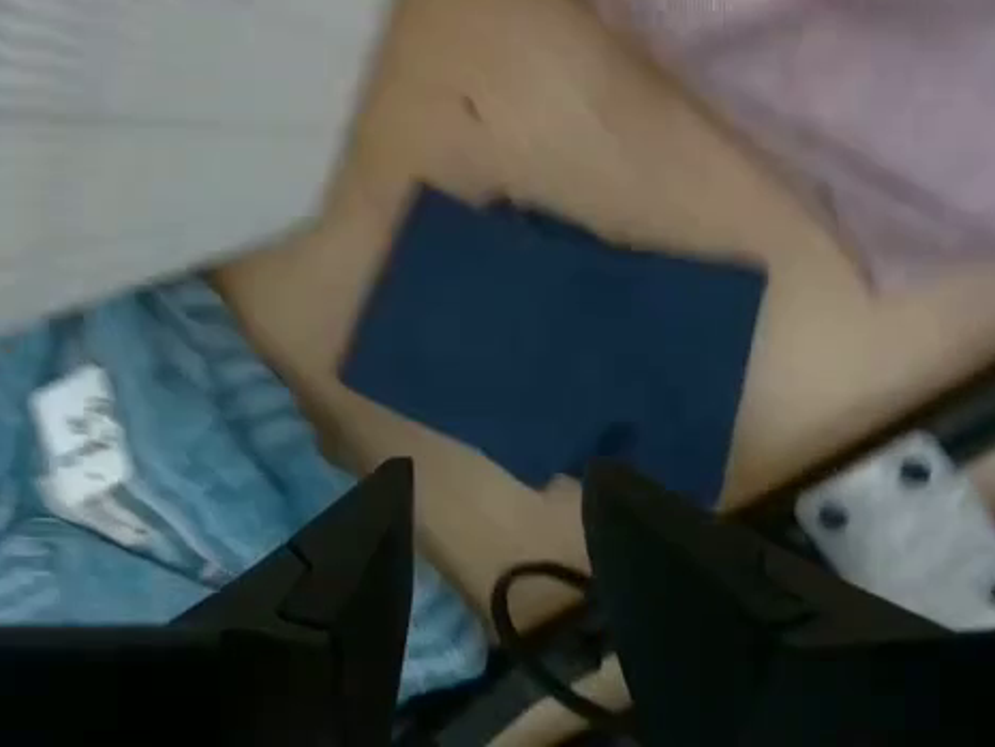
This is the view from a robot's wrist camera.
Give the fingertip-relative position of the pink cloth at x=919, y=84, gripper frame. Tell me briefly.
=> Roughly 13.4 cm right, 6.3 cm up and 12.2 cm forward.
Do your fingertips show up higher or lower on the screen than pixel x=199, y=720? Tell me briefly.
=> In the image, the fingertips appear higher than pixel x=199, y=720.
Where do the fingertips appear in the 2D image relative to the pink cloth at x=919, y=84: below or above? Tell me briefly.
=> In the 2D image, the fingertips are below the pink cloth at x=919, y=84.
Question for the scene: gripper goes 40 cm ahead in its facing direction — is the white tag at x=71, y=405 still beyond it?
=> no
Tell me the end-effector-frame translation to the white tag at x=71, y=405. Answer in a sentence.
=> It's 15.8 cm left, 5.9 cm down and 16.3 cm forward in the gripper's frame.
